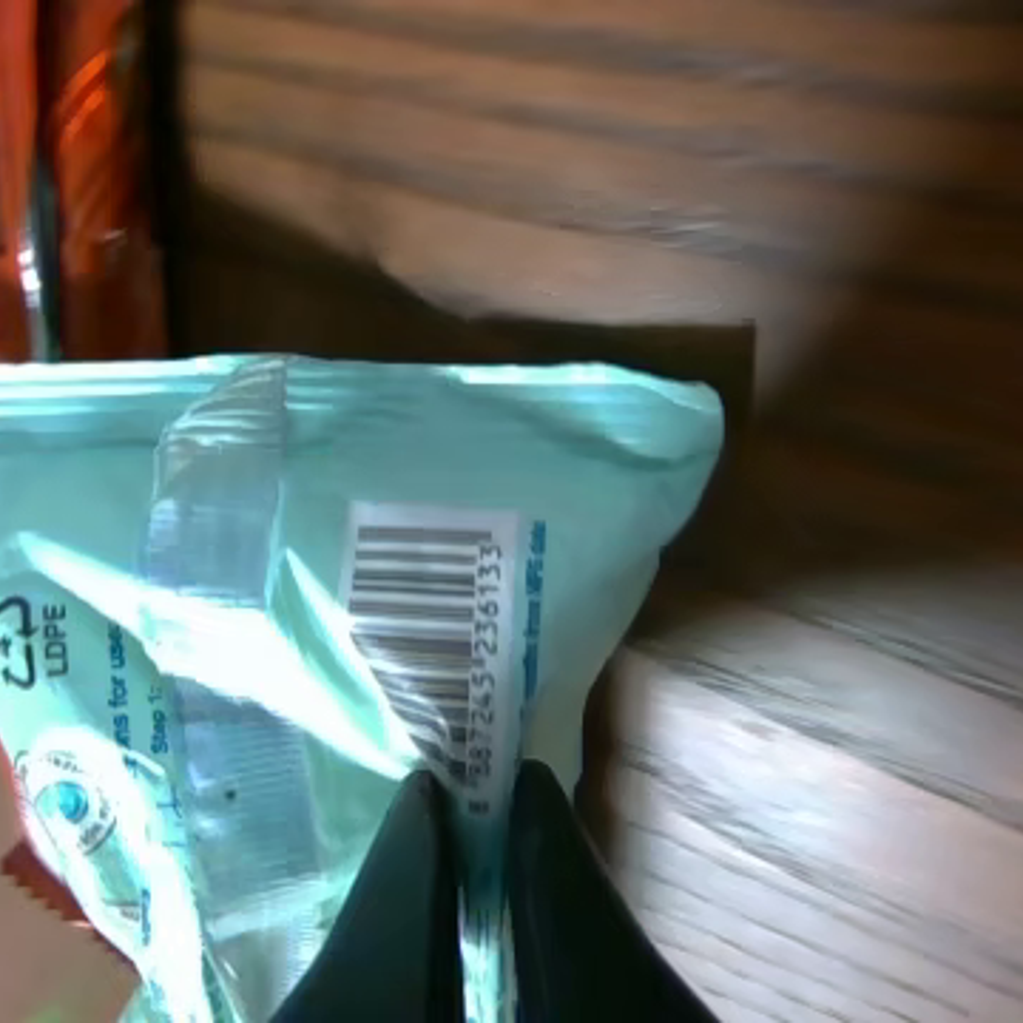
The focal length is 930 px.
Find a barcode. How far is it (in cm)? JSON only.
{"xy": [427, 586], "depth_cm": 8.1}
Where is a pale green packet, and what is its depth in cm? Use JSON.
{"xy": [288, 566], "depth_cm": 8.5}
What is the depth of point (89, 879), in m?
0.108
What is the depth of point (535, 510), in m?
0.082
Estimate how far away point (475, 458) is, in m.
0.084
